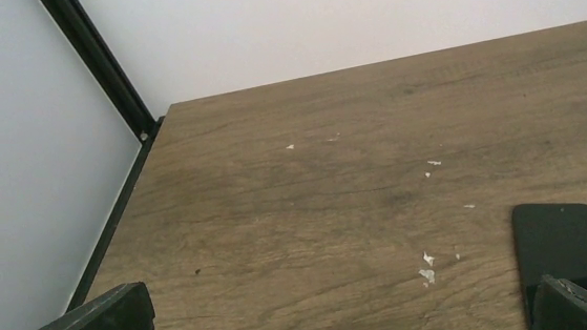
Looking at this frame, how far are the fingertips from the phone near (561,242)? 32.1 cm
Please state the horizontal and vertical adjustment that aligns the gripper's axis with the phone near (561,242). 18.9 cm to the right, then 14.3 cm down
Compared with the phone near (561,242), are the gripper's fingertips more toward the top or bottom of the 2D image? bottom
